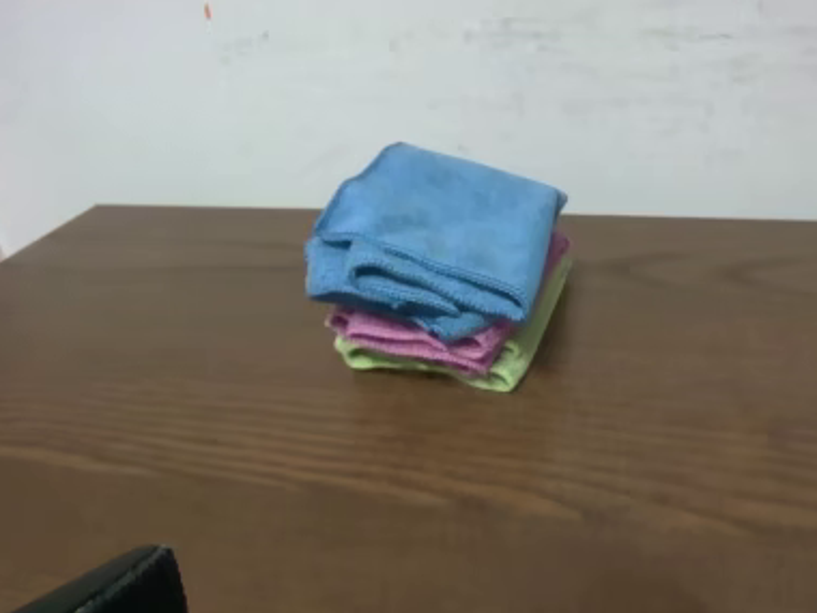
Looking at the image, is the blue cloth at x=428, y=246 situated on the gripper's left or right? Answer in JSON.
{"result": "left"}
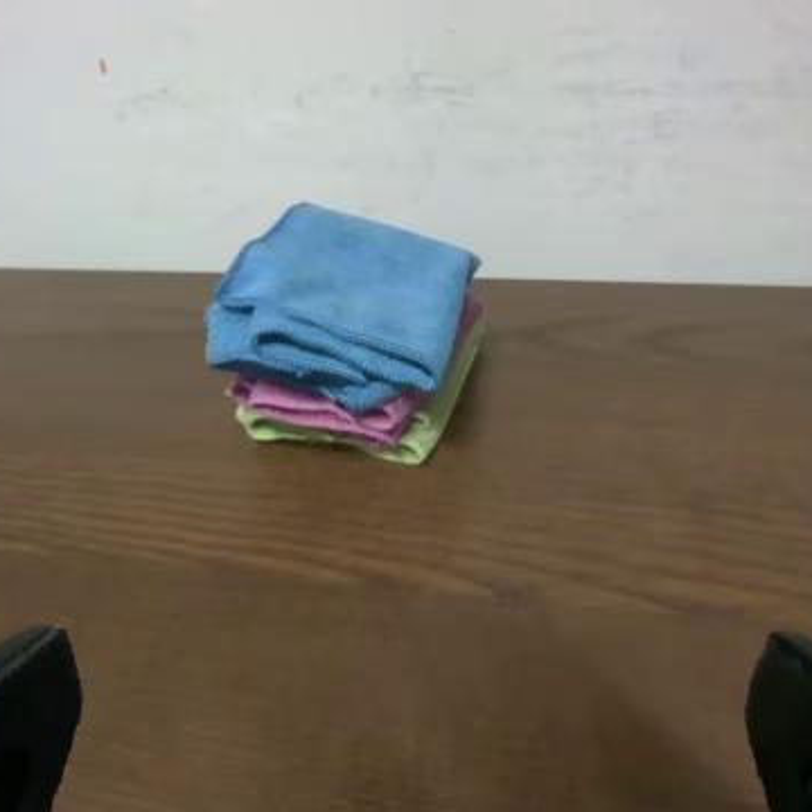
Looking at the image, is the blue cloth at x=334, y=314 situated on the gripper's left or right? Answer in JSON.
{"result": "left"}
